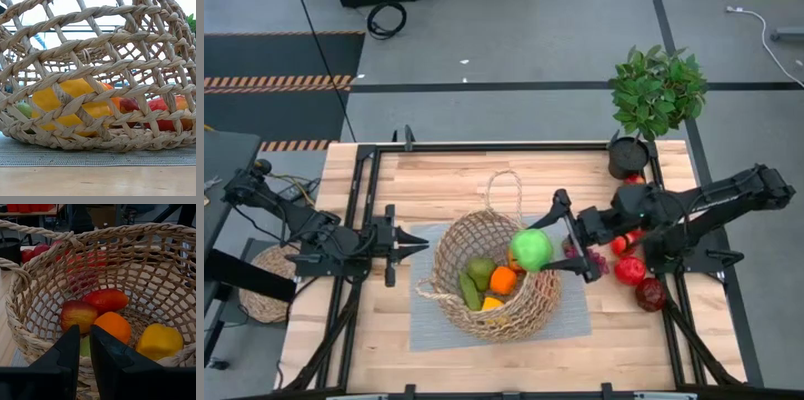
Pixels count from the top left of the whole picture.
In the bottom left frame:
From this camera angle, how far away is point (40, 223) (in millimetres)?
2510

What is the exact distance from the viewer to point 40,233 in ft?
0.868

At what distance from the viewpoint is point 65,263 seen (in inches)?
12.43

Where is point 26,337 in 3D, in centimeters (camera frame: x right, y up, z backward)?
(-6.9, -3.4, -16.2)

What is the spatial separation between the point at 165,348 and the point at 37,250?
57.2 cm

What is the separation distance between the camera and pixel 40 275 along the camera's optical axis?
27.8 cm

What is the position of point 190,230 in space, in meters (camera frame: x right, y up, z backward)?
(0.127, 0.099, -0.266)

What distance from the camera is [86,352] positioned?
0.275 meters

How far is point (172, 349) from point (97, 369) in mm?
246

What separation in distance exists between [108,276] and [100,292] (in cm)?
6.2

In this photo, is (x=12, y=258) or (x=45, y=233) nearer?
(x=45, y=233)

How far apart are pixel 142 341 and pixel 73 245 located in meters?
0.203

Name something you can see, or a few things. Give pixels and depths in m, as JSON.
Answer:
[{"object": "basket", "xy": [129, 269], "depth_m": 0.357}]

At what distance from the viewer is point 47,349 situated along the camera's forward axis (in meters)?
0.155

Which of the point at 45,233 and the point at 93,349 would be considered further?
the point at 45,233

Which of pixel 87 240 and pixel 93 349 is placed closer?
pixel 93 349

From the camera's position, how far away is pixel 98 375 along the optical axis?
88 millimetres

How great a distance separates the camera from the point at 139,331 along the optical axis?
381 millimetres
